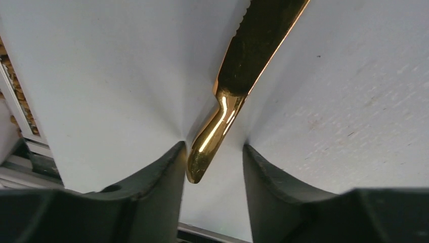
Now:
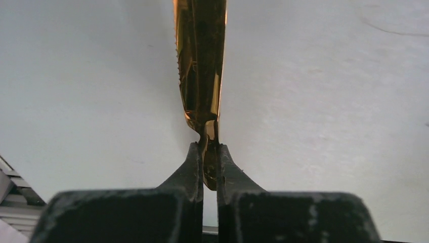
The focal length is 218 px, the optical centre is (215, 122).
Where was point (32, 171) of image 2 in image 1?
[65, 145]
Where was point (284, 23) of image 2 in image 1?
out of view
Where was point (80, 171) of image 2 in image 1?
[122, 158]
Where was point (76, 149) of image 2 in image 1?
[134, 136]
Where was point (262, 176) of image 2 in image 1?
hidden
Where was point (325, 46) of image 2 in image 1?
out of view
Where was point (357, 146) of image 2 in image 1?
out of view
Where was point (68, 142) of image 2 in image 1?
[129, 127]
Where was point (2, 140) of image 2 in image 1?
[51, 107]
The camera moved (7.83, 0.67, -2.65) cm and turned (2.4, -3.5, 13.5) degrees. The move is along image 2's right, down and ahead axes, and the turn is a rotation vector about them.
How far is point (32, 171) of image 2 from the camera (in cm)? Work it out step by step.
Same point in image 1: (65, 145)
Lens distortion: small
Corrected for the turn = (65, 145) rotated by (-2.4, 3.5, -13.5) degrees = (93, 185)
Disparity in x = 93 - 32 = 61 px
Pixels from centre = 93 - 215 = -122 px
Depth = (focal length * move right - pixels from centre * move ahead) / disparity = (218 * 7.83 - (-122) * (-2.65)) / 61 = (1706.94 - 323.3) / 61 = 1383.64 / 61 = 22.7 cm
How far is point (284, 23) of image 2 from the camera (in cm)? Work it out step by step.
Same point in image 1: out of view, so can't triangulate
Depth ≈ 11.0 cm
